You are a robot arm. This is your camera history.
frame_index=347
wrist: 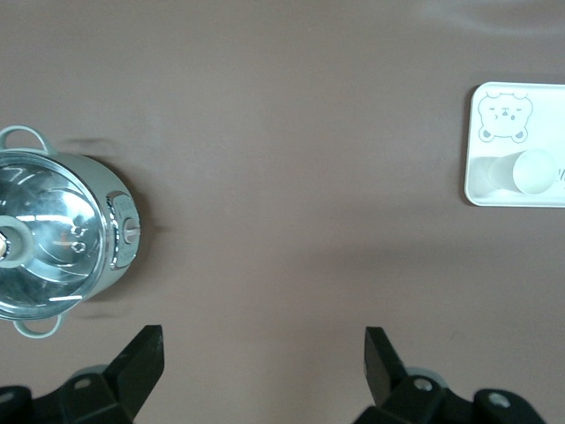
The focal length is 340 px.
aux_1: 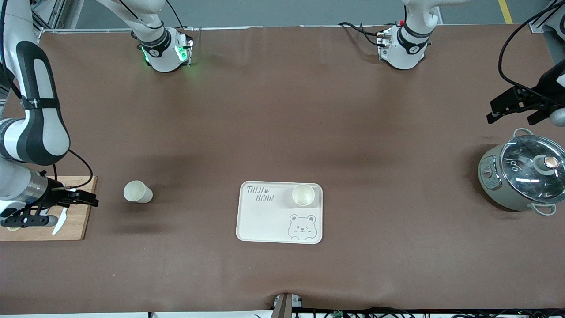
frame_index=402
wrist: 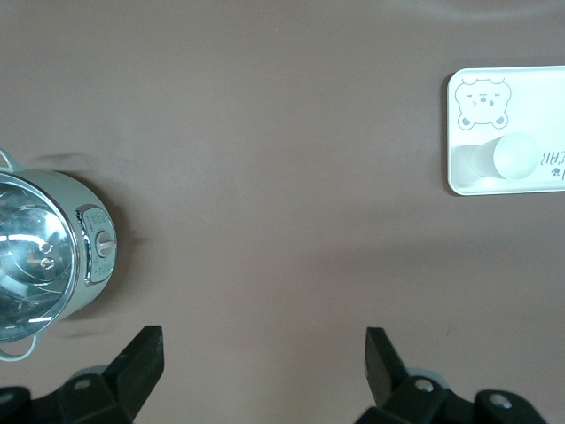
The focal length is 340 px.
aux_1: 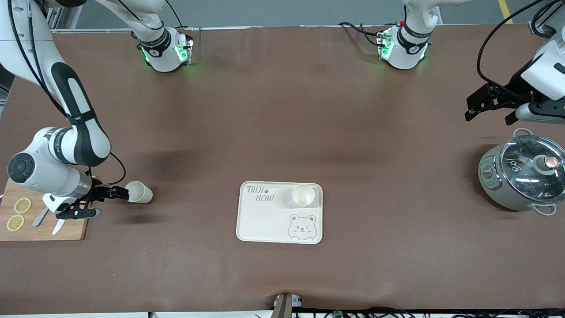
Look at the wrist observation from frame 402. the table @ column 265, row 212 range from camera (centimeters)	61
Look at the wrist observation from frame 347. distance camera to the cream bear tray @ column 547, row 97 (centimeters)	62
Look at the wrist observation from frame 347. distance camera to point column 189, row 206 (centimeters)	62
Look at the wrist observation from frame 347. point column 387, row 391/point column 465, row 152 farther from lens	point column 465, row 152
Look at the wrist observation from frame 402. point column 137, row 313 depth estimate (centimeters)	62
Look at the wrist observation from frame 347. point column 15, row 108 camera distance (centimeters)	59
